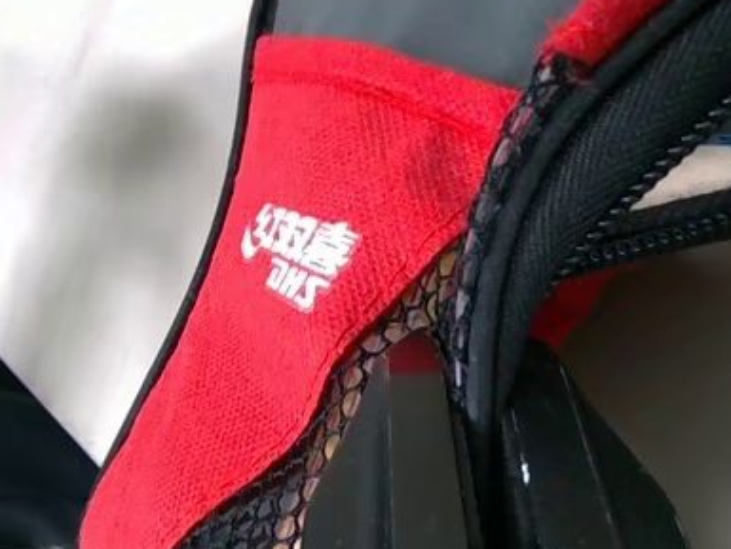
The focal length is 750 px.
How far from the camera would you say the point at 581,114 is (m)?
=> 0.068 m
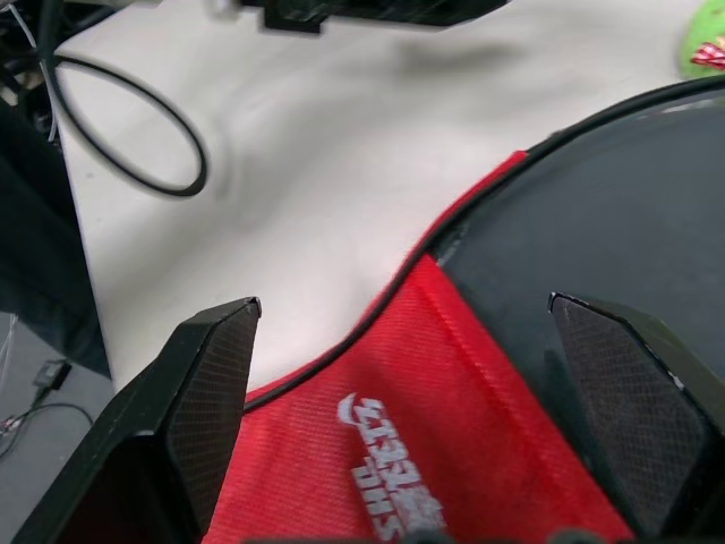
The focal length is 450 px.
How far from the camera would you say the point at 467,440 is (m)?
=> 0.123 m
